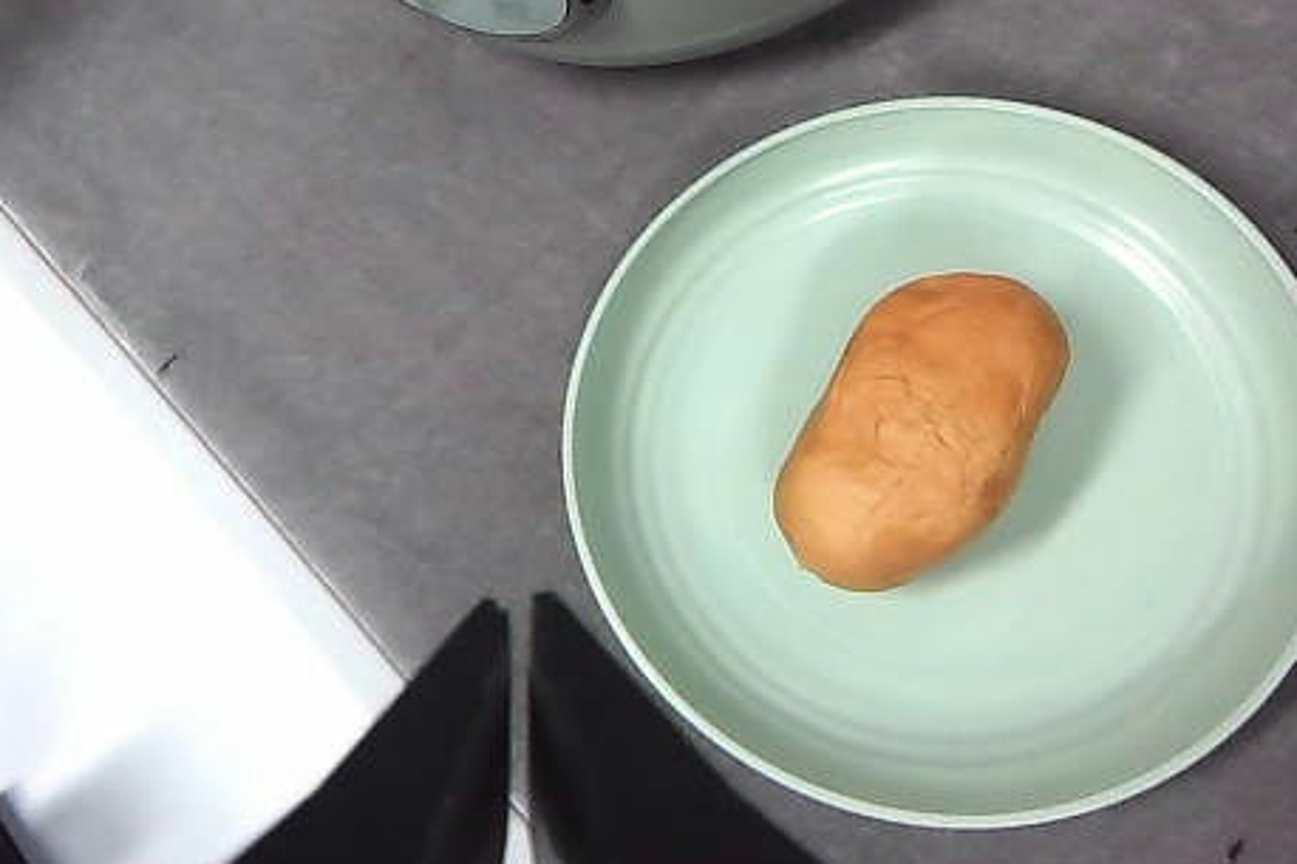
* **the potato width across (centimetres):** 5.0
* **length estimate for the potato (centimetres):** 8.9
